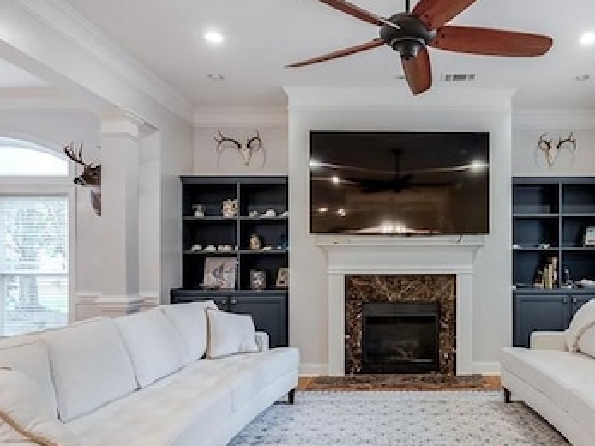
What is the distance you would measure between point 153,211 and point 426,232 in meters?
2.74

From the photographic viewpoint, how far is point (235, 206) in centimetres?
565

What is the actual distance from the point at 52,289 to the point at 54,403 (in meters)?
3.79

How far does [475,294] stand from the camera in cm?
493

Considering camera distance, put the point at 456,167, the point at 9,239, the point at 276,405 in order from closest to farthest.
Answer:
1. the point at 276,405
2. the point at 456,167
3. the point at 9,239

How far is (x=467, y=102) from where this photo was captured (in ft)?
16.6

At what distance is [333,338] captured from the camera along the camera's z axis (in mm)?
4995

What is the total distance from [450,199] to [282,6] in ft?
8.20

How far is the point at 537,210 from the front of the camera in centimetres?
543

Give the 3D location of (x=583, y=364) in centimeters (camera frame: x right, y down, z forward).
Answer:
(199, 98, 314)

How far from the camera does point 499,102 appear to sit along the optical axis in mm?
5011

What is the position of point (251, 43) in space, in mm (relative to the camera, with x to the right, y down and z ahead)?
(-327, -1377, 4115)

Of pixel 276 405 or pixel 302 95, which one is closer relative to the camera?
pixel 276 405

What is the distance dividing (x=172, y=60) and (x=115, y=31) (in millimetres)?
596

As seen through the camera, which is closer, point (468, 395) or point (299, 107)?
point (468, 395)

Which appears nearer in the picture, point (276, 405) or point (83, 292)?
point (276, 405)

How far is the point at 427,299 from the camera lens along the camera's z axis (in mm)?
4963

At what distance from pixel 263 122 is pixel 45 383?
4136 mm

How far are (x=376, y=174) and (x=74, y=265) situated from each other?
3.40m

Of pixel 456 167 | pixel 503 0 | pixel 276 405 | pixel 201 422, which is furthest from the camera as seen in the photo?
pixel 456 167

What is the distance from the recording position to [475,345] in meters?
4.90

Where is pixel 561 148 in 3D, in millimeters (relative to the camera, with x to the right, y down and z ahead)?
(3073, -863, 5510)

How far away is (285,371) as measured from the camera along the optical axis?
3.75 metres
